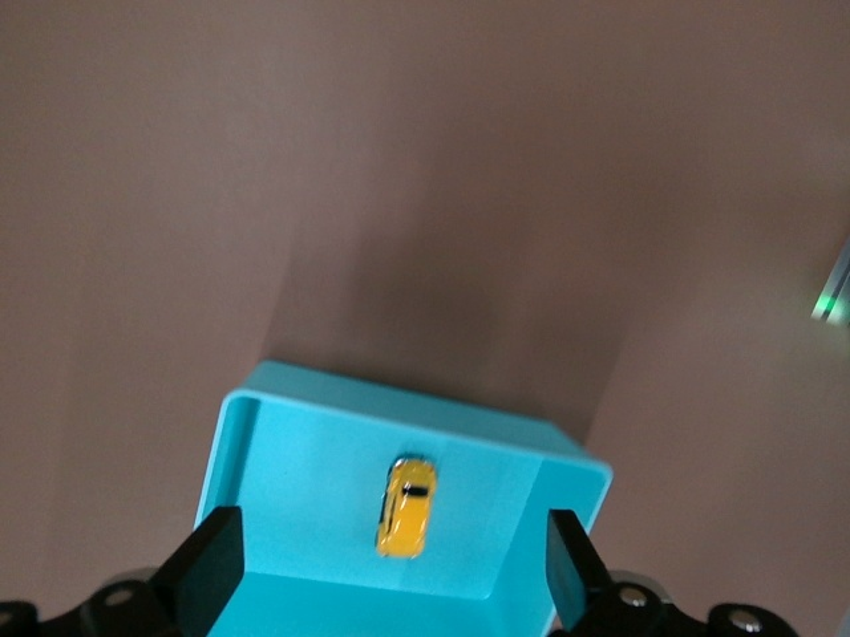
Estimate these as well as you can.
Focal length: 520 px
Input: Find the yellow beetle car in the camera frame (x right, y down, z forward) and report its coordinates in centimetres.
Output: -2.2, 16.6, 47.2
